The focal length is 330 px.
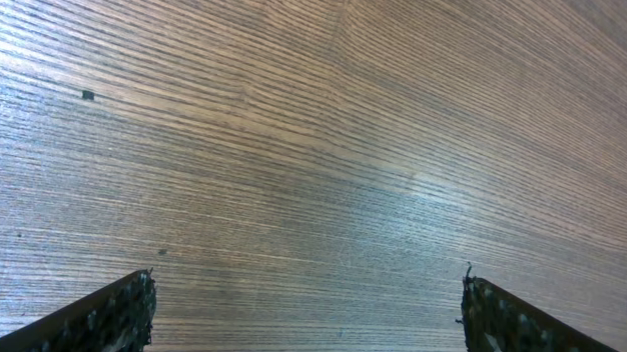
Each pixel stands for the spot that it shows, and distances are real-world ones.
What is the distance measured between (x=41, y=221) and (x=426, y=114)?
0.187m

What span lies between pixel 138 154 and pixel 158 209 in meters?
0.024

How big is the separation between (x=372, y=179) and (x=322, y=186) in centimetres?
3.0

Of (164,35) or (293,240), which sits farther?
(293,240)

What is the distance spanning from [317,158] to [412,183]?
0.062m

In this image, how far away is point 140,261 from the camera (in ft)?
0.451

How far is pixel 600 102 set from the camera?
24.7 cm

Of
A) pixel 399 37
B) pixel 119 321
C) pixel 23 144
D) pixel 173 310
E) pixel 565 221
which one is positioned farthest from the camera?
pixel 565 221

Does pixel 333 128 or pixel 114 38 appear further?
pixel 333 128

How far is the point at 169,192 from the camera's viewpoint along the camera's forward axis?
5.47 inches

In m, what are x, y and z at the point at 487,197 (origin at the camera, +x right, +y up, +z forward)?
(0.114, -0.014, 0.212)

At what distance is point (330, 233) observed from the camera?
171 mm

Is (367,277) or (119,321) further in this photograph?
(367,277)

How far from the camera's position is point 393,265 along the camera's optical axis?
0.189 metres

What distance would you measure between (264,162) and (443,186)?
111 mm

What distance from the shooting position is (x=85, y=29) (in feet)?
0.398

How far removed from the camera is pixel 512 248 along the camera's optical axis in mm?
228

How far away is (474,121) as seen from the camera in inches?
7.88

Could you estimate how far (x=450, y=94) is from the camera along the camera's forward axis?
7.50 inches

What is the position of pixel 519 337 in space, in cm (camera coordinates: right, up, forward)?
(4.6, -3.7, 7.2)

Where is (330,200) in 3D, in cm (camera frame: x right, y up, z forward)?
(0.9, -1.3, 16.8)

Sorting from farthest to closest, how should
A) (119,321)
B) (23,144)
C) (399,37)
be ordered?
(399,37) > (23,144) > (119,321)

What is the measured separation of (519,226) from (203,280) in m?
0.212
